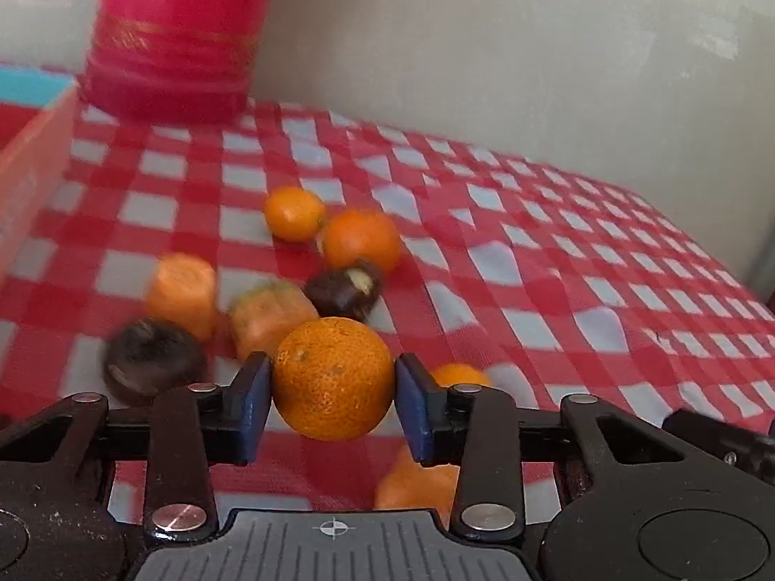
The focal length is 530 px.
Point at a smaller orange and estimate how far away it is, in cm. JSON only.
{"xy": [293, 214], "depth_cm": 28.6}
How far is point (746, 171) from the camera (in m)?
0.761
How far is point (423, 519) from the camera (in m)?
0.061
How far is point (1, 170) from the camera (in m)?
0.167
